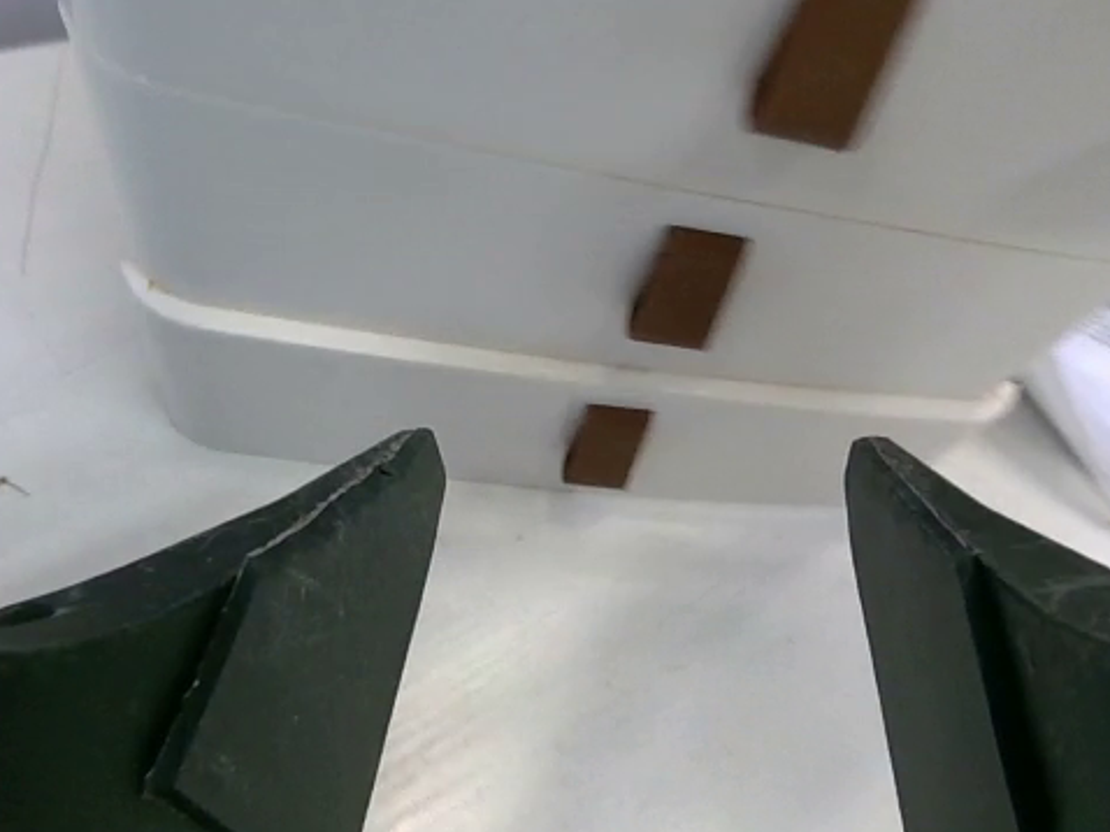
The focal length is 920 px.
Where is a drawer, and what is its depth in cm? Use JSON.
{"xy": [263, 214], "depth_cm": 20.0}
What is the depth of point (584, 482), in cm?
29.2
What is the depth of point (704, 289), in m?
0.224
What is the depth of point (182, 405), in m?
0.271
